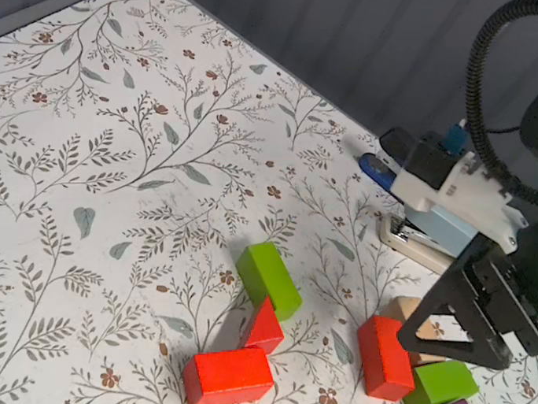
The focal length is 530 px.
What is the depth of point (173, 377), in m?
0.395
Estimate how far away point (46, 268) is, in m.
0.412
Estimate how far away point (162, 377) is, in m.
0.392
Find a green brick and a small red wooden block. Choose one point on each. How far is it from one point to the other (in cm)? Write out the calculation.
Green brick: at (263, 272), depth ≈ 45.3 cm
Small red wooden block: at (385, 360), depth ≈ 44.2 cm
Difference across the image ≈ 12.1 cm
Depth difference = 45.3 - 44.2 = 1.1 cm
Straight-line distance = √(difference across the image² + depth difference²) = √(12.1² + 1.1²) = 12.1 cm
